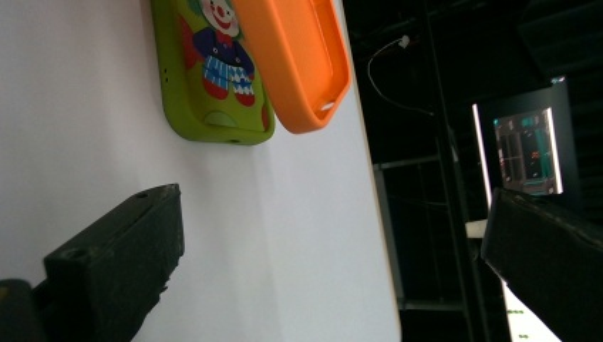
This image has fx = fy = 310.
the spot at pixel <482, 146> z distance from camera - 131.8 cm
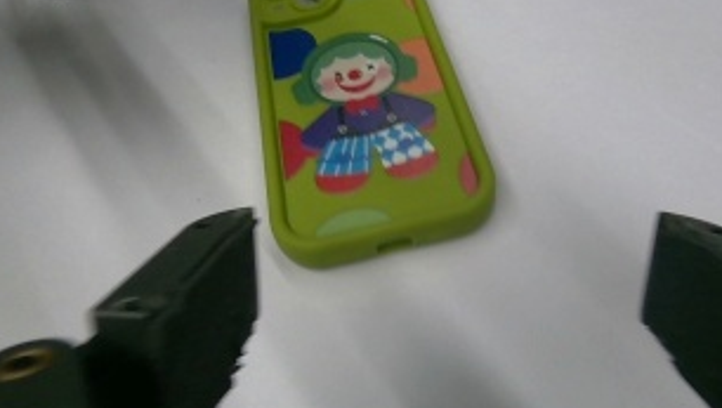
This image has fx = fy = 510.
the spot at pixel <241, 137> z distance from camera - 20.7 cm
